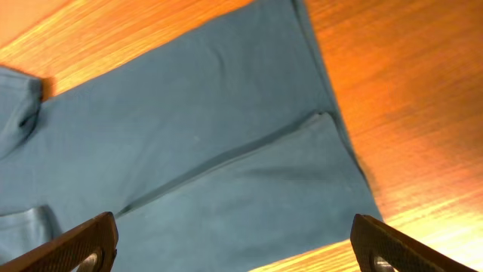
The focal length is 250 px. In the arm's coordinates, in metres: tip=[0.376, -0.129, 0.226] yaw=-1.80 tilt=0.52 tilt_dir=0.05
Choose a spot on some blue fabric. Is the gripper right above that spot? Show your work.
Blue fabric: pixel (104, 146)
Spot straight below the gripper: (267, 173)
Offset right in the image ≈ -0.250 m
Offset up in the image ≈ 0.035 m
Image right, in the arm's axes = (cos(yaw), sin(yaw)) = (cos(-1.80), sin(-1.80)) = (-0.227, -0.974)
Image up, in the arm's axes = (-sin(yaw), cos(yaw)) = (0.974, -0.227)
Move = offset right × image right + offset up × image up = -0.250 × (-0.227, -0.974) + 0.035 × (0.974, -0.227) = (0.091, 0.236) m
Goal = tip + move = (0.376, -0.129) + (0.091, 0.236) = (0.467, 0.107) m
Length of the move = √(0.091² + 0.236²) = 0.253 m
Lined up (within 0.02 m)? 0.253 ≥ 0.02, so no
